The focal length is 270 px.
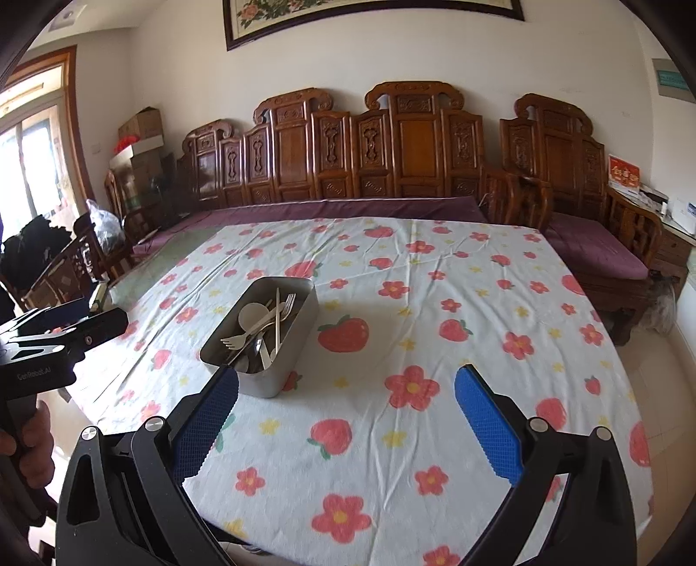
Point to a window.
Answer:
[26,166]

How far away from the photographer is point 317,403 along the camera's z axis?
316mm

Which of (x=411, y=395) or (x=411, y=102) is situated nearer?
(x=411, y=395)

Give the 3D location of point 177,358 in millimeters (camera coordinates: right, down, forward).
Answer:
(-299, 114, 397)

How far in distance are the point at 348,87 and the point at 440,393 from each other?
59.91 inches

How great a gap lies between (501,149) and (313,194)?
3.540 feet

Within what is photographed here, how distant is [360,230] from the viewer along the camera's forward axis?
2.381ft

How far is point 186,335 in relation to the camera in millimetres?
444

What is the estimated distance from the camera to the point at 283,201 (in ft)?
4.986

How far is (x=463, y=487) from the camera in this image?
0.203 m

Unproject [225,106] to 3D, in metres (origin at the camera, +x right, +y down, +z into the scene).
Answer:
(-0.813, -1.265, 1.343)

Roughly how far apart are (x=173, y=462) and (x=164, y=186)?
207.9cm

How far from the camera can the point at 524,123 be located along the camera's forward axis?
94.7 cm

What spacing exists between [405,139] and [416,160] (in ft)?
0.418

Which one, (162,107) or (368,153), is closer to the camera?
(368,153)

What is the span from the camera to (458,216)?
102.7cm

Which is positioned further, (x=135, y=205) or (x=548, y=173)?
(x=135, y=205)

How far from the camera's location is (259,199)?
61.02 inches
